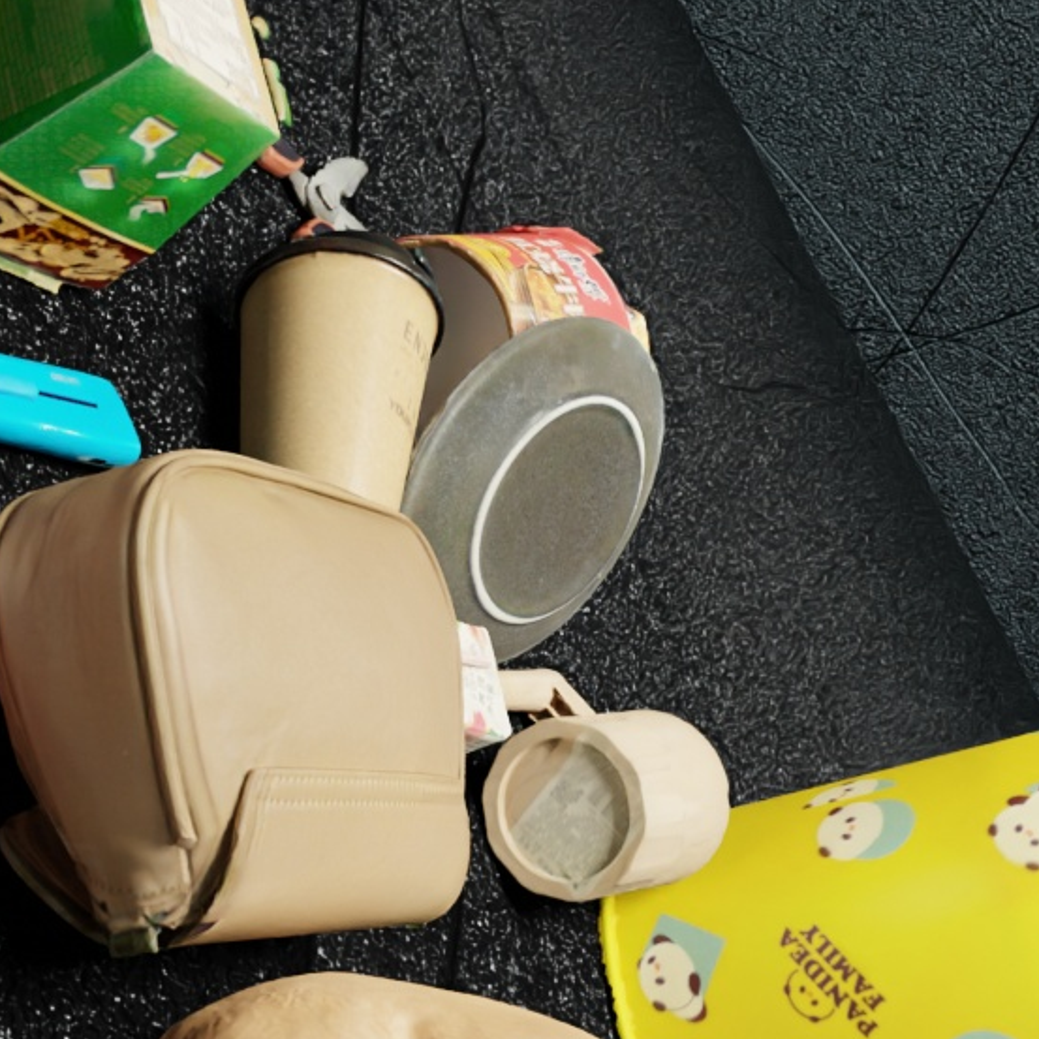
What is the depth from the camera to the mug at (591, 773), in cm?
80.1
